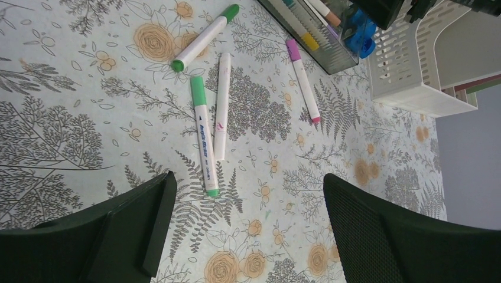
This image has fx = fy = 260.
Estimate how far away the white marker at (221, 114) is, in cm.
29.3
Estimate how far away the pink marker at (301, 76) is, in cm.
36.8
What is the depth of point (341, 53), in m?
0.362
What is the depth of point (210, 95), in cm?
27.7
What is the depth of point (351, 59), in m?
0.364
